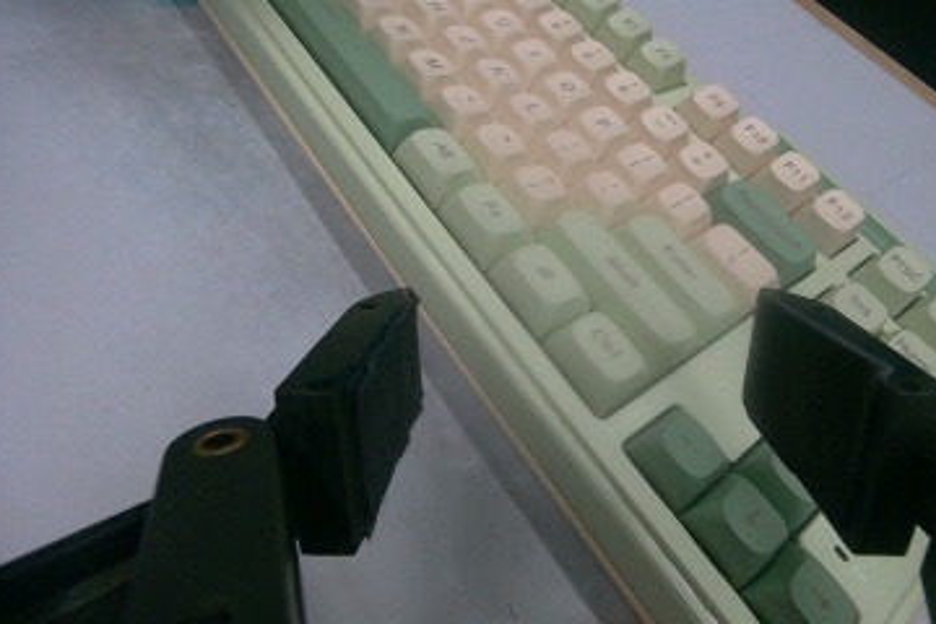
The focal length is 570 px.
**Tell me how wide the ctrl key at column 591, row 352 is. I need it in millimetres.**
22 mm

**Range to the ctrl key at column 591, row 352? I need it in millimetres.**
132 mm

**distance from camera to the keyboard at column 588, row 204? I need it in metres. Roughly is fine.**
0.16 m

